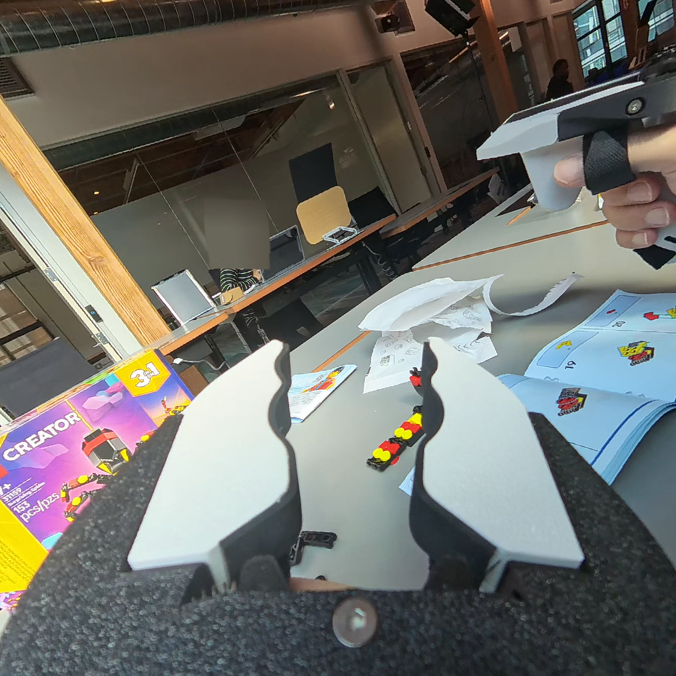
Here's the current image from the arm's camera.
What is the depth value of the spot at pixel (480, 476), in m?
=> Approximately 0.071m.
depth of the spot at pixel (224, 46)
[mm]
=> Depth: 4090mm.
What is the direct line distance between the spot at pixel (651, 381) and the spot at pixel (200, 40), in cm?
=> Looks like 497.7cm.
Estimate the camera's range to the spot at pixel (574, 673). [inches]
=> 1.6in, roughly.
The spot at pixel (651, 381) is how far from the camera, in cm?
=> 20.5cm from the camera.
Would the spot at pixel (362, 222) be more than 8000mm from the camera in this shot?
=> no
